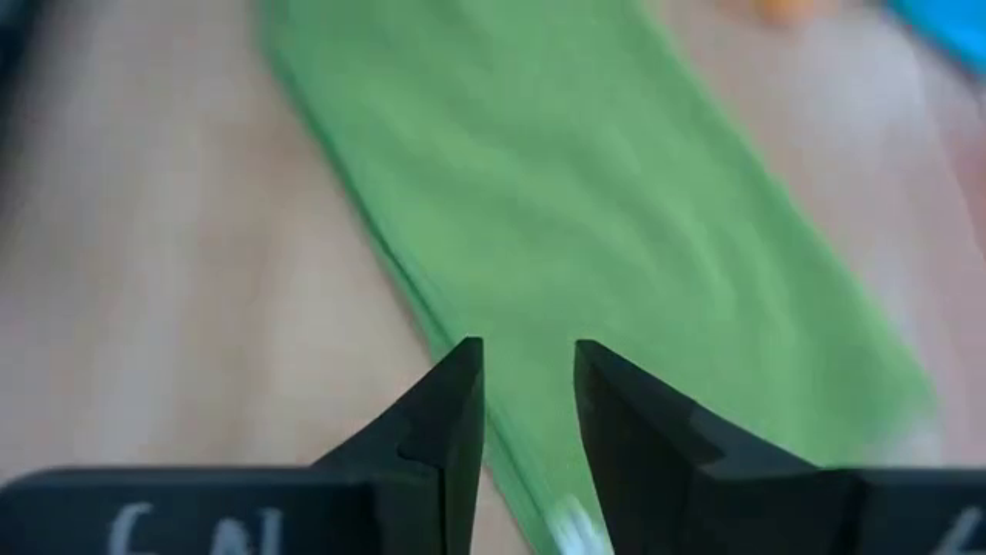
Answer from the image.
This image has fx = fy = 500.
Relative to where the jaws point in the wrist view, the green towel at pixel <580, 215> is 4 mm up.
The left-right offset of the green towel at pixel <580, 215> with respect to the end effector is 25 mm right.
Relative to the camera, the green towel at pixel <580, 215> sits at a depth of 220 mm.
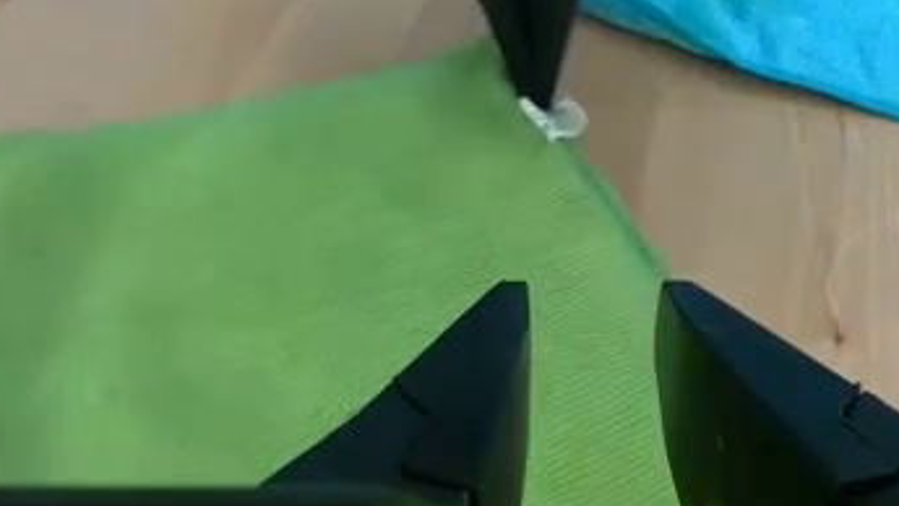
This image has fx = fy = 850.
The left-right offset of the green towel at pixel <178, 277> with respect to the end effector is 104 mm left.
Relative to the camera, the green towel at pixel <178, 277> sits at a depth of 235 mm.
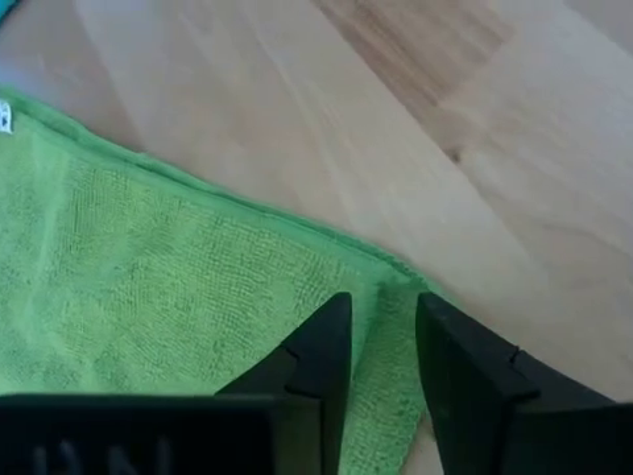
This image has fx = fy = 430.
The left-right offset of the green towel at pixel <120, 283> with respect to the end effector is 104 mm left.
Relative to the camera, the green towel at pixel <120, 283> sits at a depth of 177 mm.
